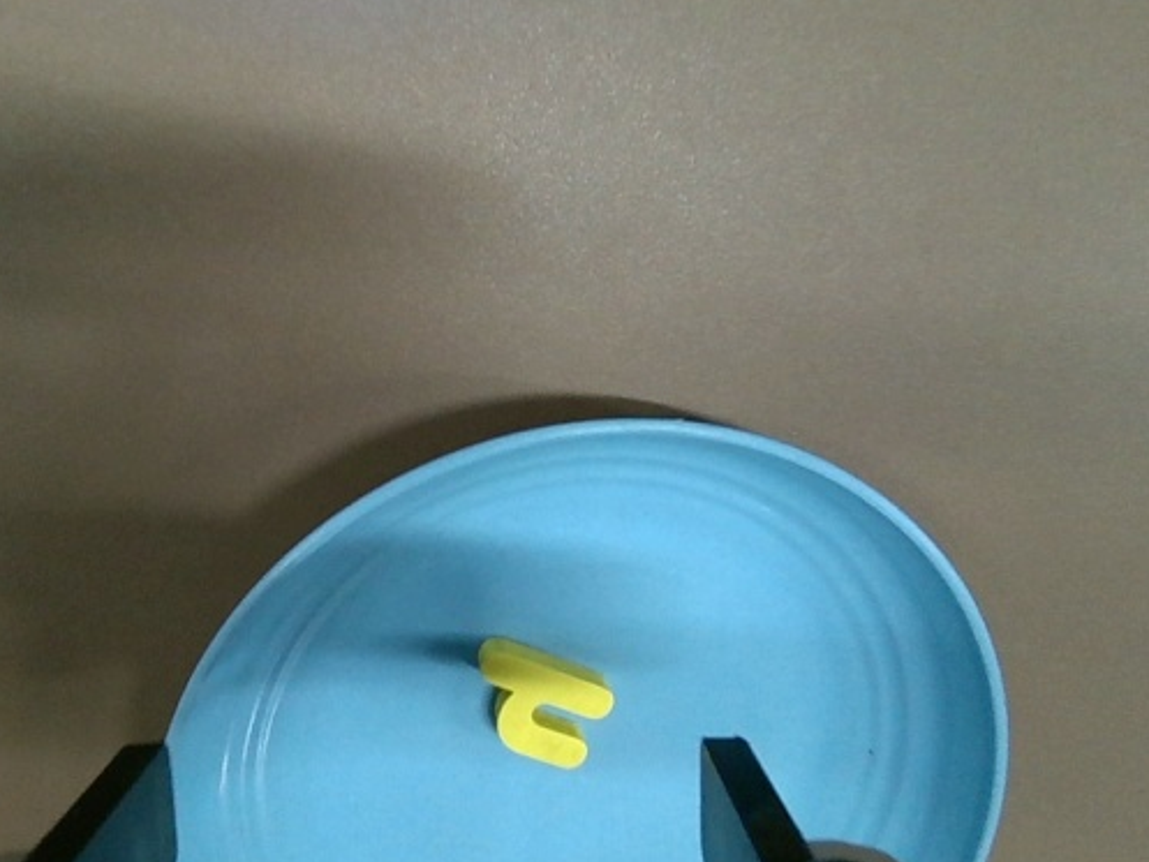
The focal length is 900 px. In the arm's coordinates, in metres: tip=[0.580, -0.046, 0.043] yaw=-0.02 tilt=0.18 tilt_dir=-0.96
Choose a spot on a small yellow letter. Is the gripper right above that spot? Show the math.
Small yellow letter: pixel (530, 678)
Going straight down, the gripper lands at: (427, 640)
Offset right in the image ≈ 0.023 m
Offset up in the image ≈ -0.009 m
Image right, in the arm's axes = (cos(yaw), sin(yaw)) = (cos(-0.02), sin(-0.02)) = (1.000, -0.020)
Image up, in the arm's axes = (-sin(yaw), cos(yaw)) = (0.020, 1.000)
Move = offset right * image right + offset up * image up = 0.023 * (1.000, -0.020) + (-0.009) * (0.020, 1.000) = (0.023, -0.009) m
New position = tip + move = (0.580, -0.046) + (0.023, -0.009) = (0.603, -0.055) m
Distance to move = sqrt(0.023^2 + (-0.009)^2) = 0.025 m
Lined up (within 0.02 m)? 0.025 >= 0.02, so no
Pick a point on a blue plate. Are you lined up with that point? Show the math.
Blue plate: pixel (752, 597)
Going straight down, the gripper lands at: (427, 640)
Offset right in the image ≈ 0.078 m
Offset up in the image ≈ 0.005 m
Image right, in the arm's axes = (cos(yaw), sin(yaw)) = (cos(-0.02), sin(-0.02)) = (1.000, -0.020)
Image up, in the arm's axes = (-sin(yaw), cos(yaw)) = (0.020, 1.000)
Move = offset right * image right + offset up * image up = 0.078 * (1.000, -0.020) + 0.005 * (0.020, 1.000) = (0.078, 0.003) m
New position = tip + move = (0.580, -0.046) + (0.078, 0.003) = (0.658, -0.043) m
Distance to move = sqrt(0.078^2 + 0.003^2) = 0.078 m
Lined up (within 0.02 m)? 0.078 >= 0.02, so no
